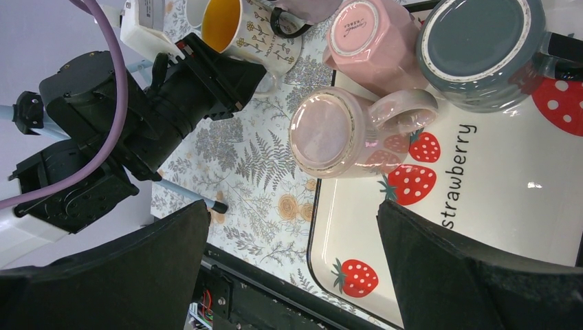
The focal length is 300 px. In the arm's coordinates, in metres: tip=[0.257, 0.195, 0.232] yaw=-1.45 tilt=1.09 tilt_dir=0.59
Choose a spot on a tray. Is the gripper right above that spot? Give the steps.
Tray: at (498, 187)
Going straight down, the gripper lands at: (433, 190)
Offset right in the picture ≈ 0.059 m
Offset up in the picture ≈ 0.005 m
Picture right, in the arm's axes = (cos(yaw), sin(yaw)) = (cos(-1.45), sin(-1.45)) = (0.121, -0.993)
Picture up, in the arm's axes = (-sin(yaw), cos(yaw)) = (0.993, 0.121)
Move = offset right × picture right + offset up × picture up = 0.059 × (0.121, -0.993) + 0.005 × (0.993, 0.121) = (0.012, -0.058) m
Target = tip + move = (0.257, 0.195) + (0.012, -0.058) = (0.269, 0.137) m
Distance to move = √(0.012² + (-0.058)²) = 0.059 m
Lined up (within 0.02 m)? 0.059 ≥ 0.02, so no
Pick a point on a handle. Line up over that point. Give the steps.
Handle: at (403, 102)
Going straight down, the gripper lands at: (433, 190)
Offset right in the picture ≈ 0.006 m (as if seen from straight overhead; perspective puts the point's pixel left of the landing spot)
Offset up in the picture ≈ 0.076 m
Picture right, in the arm's axes = (cos(yaw), sin(yaw)) = (cos(-1.45), sin(-1.45)) = (0.121, -0.993)
Picture up, in the arm's axes = (-sin(yaw), cos(yaw)) = (0.993, 0.121)
Move = offset right × picture right + offset up × picture up = 0.006 × (0.121, -0.993) + 0.076 × (0.993, 0.121) = (0.076, 0.003) m
Target = tip + move = (0.257, 0.195) + (0.076, 0.003) = (0.333, 0.198) m
Distance to move = √(0.076² + 0.003²) = 0.076 m
Lined up to begin with (within 0.02 m)? 0.076 ≥ 0.02, so no
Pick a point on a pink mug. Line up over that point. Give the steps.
Pink mug: at (373, 32)
Going straight down, the gripper lands at: (433, 190)
Offset right in the picture ≈ -0.009 m
Offset up in the picture ≈ 0.133 m
Picture right, in the arm's axes = (cos(yaw), sin(yaw)) = (cos(-1.45), sin(-1.45)) = (0.121, -0.993)
Picture up, in the arm's axes = (-sin(yaw), cos(yaw)) = (0.993, 0.121)
Move = offset right × picture right + offset up × picture up = -0.009 × (0.121, -0.993) + 0.133 × (0.993, 0.121) = (0.131, 0.025) m
Target = tip + move = (0.257, 0.195) + (0.131, 0.025) = (0.388, 0.220) m
Distance to move = √(0.131² + 0.025²) = 0.133 m
Lined up to begin with (within 0.02 m)? 0.133 ≥ 0.02, so no
